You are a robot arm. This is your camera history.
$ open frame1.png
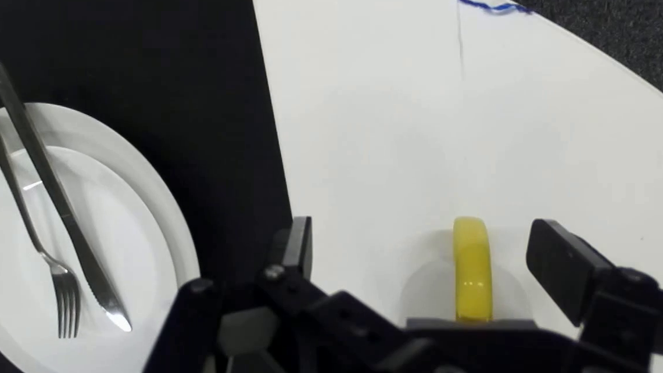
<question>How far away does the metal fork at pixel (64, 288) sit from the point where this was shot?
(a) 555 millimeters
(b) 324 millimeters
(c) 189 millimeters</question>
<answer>b</answer>
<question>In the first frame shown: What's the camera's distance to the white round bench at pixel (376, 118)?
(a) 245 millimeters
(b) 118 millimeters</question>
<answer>a</answer>
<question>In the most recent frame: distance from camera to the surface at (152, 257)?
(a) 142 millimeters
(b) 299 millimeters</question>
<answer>b</answer>
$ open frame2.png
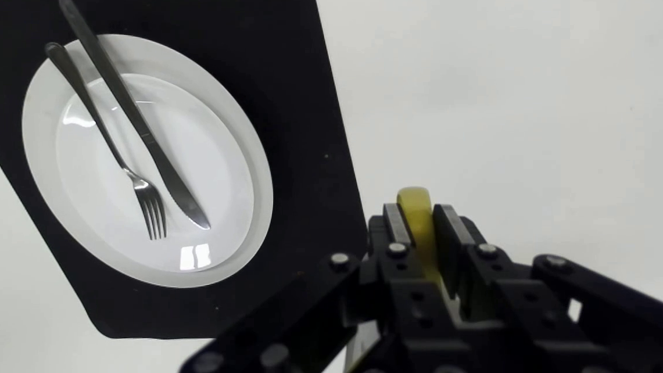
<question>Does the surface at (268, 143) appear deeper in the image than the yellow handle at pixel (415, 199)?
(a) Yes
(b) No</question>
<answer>a</answer>
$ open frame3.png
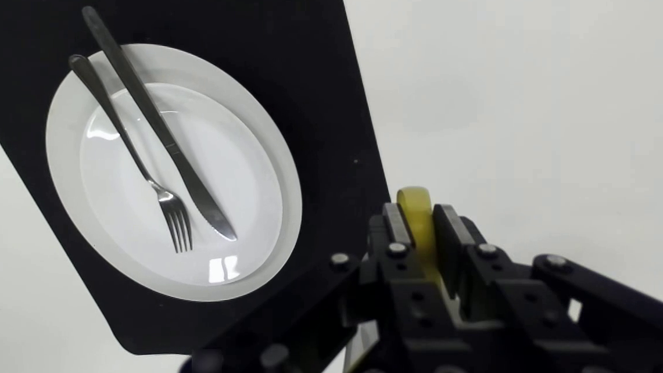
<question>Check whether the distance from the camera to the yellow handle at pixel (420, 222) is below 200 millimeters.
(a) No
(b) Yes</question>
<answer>b</answer>
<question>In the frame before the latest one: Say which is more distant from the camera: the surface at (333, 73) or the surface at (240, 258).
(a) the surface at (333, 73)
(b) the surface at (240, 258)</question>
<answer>b</answer>
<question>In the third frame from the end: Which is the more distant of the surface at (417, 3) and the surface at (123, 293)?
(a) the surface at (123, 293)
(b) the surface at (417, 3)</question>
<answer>a</answer>
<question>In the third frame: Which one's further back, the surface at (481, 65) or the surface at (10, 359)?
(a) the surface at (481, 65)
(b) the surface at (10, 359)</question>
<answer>b</answer>
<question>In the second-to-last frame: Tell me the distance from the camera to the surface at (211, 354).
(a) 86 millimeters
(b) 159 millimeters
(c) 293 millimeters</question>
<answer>a</answer>
